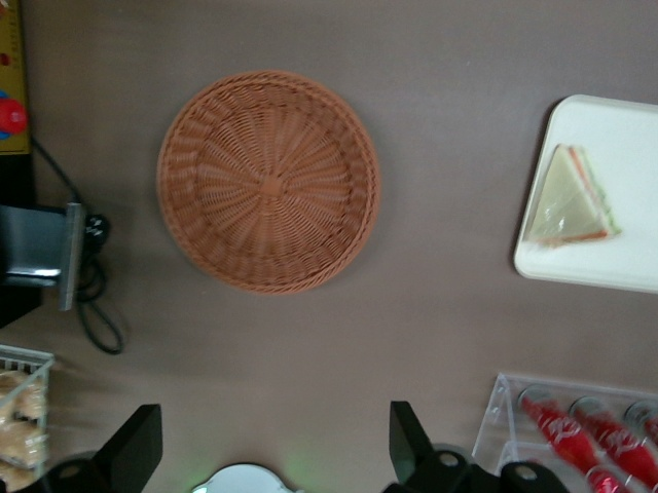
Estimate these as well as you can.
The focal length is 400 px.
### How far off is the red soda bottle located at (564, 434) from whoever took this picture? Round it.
~58 cm

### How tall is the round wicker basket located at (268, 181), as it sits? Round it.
~6 cm

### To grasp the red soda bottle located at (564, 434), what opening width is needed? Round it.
~5 cm

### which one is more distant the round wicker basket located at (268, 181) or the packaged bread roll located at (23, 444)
the packaged bread roll

